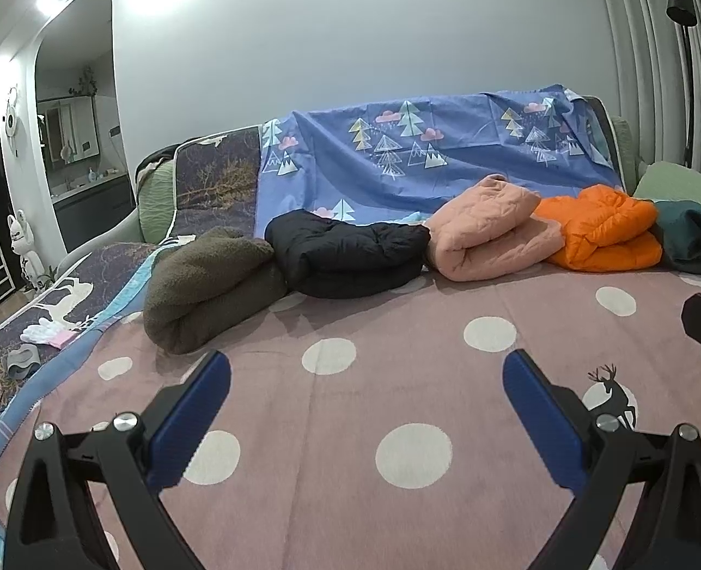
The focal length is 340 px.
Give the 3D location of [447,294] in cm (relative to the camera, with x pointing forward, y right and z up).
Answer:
(48.7, 14.4, -1.5)

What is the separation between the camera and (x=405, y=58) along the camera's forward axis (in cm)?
118.9

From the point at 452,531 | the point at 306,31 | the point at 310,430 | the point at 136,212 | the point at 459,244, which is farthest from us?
the point at 136,212

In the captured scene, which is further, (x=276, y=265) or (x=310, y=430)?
(x=276, y=265)

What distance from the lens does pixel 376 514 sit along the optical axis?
0.727ft

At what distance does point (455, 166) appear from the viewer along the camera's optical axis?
1.122 m

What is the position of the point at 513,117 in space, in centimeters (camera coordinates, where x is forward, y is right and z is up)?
(106.8, 62.6, 63.7)

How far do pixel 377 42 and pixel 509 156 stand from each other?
75.3 cm

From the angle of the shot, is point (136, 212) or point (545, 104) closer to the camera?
point (545, 104)

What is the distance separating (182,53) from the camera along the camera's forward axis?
1286mm

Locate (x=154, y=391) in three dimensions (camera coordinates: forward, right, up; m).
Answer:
(0.409, -0.282, -0.158)

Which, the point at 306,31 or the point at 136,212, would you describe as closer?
the point at 306,31

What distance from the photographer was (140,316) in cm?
61.2

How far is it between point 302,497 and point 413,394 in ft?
0.510

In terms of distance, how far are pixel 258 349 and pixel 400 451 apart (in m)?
0.245

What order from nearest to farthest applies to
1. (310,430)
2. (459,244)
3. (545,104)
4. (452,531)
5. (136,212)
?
(452,531), (310,430), (459,244), (545,104), (136,212)

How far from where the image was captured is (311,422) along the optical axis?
320mm

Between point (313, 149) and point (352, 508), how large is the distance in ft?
4.014

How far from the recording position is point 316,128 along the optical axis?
1.202m

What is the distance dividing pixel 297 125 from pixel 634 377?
1.331m

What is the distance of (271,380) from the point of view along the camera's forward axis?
38.3 cm

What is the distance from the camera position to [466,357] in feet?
1.198

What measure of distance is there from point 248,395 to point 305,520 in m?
0.174
